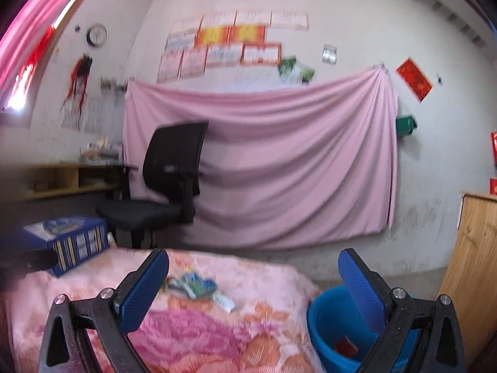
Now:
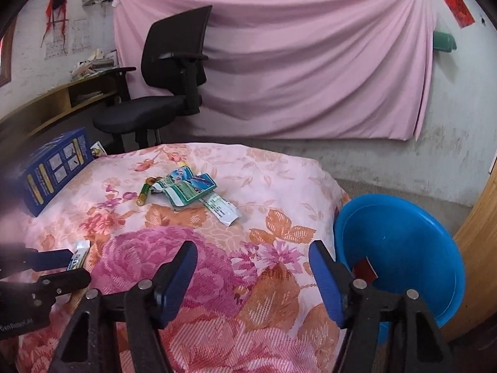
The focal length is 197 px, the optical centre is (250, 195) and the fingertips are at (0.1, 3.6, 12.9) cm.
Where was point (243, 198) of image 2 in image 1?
[238, 295]
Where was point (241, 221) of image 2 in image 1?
[237, 310]
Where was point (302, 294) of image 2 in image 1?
[282, 348]
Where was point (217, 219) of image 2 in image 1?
[220, 308]
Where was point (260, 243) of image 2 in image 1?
[251, 322]
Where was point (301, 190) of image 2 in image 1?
[280, 289]
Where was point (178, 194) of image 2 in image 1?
[191, 290]
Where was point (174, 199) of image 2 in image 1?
[188, 293]
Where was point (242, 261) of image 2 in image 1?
[241, 330]
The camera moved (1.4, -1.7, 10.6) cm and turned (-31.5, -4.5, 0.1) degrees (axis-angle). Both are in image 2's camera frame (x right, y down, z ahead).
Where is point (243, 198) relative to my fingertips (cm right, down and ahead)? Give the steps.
In image 1: (238, 295)
Lens distortion: too large to triangulate
Depth by eye ≈ 25.1 cm
Right of the camera = (x - centre x) · depth / focal length = (243 - 250) · 25.1 / 197 = -0.9 cm
Down from the camera = (y - centre y) · depth / focal length = (198 - 195) · 25.1 / 197 = 0.4 cm
Offset = (right, down, depth) - fingertips = (-0.9, 0.4, 25.1) - (0.1, 3.6, 12.9) = (-1.0, -3.2, 12.2) cm
If I closed now, would that point be between the fingertips? no
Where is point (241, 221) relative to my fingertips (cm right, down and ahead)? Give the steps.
In image 1: (237, 310)
Lens distortion: too large to triangulate
Depth by eye ≈ 20.7 cm
Right of the camera = (x - centre x) · depth / focal length = (241 - 250) · 20.7 / 197 = -0.9 cm
Down from the camera = (y - centre y) · depth / focal length = (221 - 195) · 20.7 / 197 = 2.7 cm
Offset = (right, down, depth) - fingertips = (-0.9, 2.7, 20.7) - (0.1, 3.6, 12.9) = (-1.0, -0.9, 7.8) cm
If I closed now, would that point be between the fingertips? no
